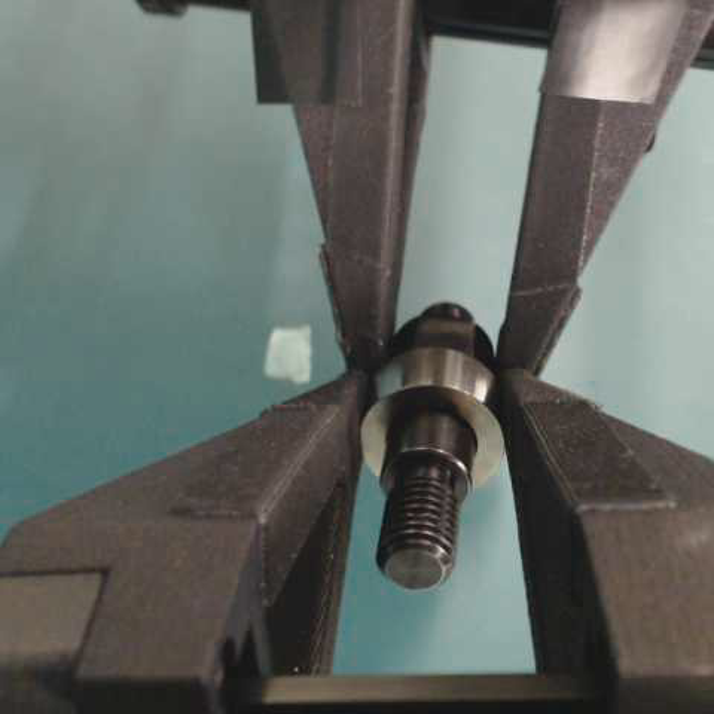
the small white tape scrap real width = 1.1 centimeters
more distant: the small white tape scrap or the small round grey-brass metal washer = the small white tape scrap
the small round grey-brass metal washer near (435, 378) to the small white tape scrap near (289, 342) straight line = 9.7 centimeters
